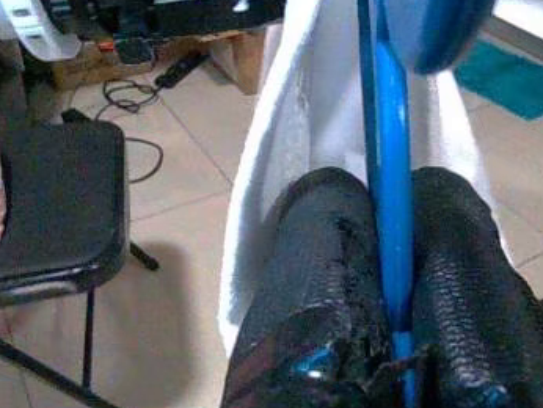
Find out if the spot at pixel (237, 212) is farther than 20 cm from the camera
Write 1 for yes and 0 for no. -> 0
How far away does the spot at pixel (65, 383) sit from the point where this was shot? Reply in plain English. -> Its depth is about 97.3 cm.
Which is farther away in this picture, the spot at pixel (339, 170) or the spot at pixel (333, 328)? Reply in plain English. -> The more distant is the spot at pixel (339, 170).
